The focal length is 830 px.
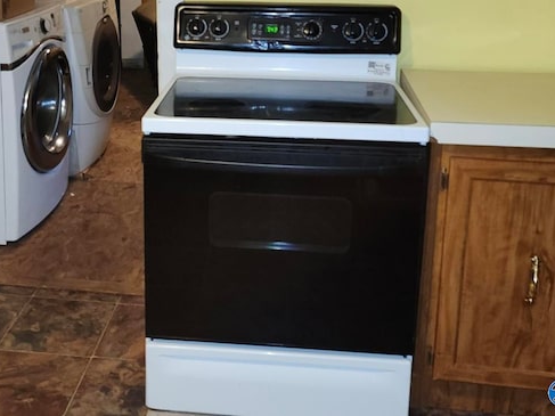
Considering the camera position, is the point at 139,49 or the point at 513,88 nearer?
the point at 513,88

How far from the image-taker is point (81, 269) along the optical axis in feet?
10.3

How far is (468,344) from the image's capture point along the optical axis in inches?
84.2

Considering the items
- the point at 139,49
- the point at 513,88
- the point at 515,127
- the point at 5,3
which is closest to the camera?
the point at 515,127

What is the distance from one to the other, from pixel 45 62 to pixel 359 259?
1957 mm

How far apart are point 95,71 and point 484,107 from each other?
254cm

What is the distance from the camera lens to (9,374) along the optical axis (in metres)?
2.45

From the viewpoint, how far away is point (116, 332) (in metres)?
2.72

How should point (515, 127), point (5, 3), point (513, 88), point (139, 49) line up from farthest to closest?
point (139, 49)
point (5, 3)
point (513, 88)
point (515, 127)

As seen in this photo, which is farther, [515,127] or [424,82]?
[424,82]

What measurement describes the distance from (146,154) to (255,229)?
323mm

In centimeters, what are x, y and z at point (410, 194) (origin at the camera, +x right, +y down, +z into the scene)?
(32, -3, 199)

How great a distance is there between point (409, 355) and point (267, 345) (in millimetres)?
366

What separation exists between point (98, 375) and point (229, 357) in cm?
51

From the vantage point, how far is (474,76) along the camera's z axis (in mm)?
2457

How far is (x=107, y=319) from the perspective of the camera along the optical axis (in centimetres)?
280

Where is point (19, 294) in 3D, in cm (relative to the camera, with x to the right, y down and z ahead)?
(-91, 31, 296)

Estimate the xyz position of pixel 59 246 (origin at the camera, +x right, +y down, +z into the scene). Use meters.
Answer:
(-0.87, 0.16, 3.35)

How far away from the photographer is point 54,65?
3.62 m

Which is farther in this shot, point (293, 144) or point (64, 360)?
point (64, 360)

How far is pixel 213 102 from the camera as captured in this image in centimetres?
218

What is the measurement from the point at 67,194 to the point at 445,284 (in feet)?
7.62

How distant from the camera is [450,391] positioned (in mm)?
2265
